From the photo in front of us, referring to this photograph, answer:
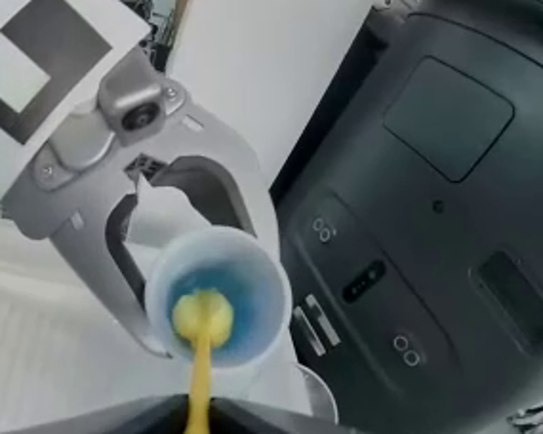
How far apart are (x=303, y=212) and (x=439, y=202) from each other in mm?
242

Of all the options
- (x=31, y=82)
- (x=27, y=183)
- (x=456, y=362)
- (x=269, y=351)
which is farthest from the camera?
(x=456, y=362)

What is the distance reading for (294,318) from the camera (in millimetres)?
535

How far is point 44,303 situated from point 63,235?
217 mm

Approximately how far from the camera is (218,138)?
0.488 ft

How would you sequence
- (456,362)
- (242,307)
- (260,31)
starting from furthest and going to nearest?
(260,31) → (456,362) → (242,307)

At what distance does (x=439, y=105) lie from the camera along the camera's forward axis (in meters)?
0.368

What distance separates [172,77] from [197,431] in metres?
0.427

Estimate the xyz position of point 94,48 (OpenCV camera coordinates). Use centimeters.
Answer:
(-6.1, -6.5, 8.6)

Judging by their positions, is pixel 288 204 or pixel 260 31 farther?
pixel 288 204

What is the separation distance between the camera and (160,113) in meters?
0.116

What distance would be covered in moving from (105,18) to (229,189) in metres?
0.099

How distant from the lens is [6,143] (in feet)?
0.237

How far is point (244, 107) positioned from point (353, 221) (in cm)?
24.6

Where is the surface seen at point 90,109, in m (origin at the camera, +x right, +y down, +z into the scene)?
(-0.072, -0.047, 0.101)

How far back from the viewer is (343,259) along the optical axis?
470 mm

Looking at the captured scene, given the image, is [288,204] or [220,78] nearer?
[220,78]

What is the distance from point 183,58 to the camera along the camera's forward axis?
0.370 metres

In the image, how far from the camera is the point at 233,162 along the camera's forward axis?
15.2 centimetres

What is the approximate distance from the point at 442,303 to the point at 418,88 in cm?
29.0

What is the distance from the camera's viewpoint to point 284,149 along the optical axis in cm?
51.8

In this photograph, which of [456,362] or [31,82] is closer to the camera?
[31,82]

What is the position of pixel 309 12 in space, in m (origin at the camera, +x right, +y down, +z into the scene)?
(0.065, -0.289, 0.378)
